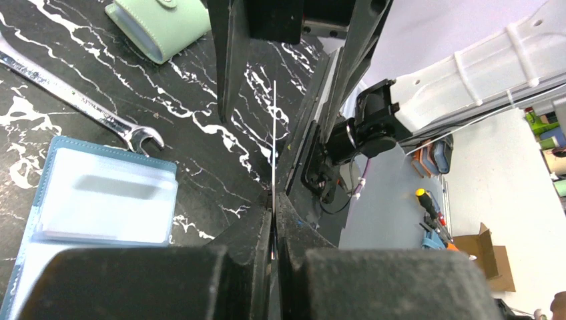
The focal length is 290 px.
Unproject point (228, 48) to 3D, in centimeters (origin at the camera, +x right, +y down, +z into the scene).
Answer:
(-2.9, -6.7, 16.8)

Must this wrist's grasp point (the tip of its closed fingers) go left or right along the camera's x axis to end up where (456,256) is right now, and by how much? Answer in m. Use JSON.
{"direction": "right", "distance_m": 0.023}

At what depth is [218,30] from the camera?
16.7 centimetres

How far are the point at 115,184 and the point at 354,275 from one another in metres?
0.248

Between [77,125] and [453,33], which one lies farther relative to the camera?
[453,33]

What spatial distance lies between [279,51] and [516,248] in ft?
7.939

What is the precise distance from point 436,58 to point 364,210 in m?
0.376

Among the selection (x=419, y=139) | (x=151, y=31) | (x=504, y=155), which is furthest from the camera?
(x=504, y=155)

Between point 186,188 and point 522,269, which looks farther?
point 522,269

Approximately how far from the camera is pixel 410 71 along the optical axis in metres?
0.660

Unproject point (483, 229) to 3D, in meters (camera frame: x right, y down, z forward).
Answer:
(1.531, 0.499, 2.122)

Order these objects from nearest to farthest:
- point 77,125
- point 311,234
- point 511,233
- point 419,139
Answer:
point 311,234 < point 77,125 < point 419,139 < point 511,233

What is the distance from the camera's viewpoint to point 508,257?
2024mm

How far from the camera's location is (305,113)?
499 millimetres

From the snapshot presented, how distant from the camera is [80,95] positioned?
10.07 inches

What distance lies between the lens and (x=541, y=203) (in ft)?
6.950

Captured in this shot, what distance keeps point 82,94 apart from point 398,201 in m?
0.603

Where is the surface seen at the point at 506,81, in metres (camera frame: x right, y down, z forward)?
(0.253, -0.090, 0.314)

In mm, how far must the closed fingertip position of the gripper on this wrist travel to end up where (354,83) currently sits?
108

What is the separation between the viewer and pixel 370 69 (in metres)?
0.684

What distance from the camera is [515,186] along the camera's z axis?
2295 millimetres

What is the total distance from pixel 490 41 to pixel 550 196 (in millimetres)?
2569

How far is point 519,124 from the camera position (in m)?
2.590

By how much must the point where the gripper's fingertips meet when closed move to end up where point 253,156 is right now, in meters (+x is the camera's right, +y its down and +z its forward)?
(-0.030, -0.026, 0.234)

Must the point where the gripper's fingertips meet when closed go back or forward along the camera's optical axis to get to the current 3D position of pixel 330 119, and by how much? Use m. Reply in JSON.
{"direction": "forward", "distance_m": 0.029}

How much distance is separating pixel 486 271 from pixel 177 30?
2.258 metres
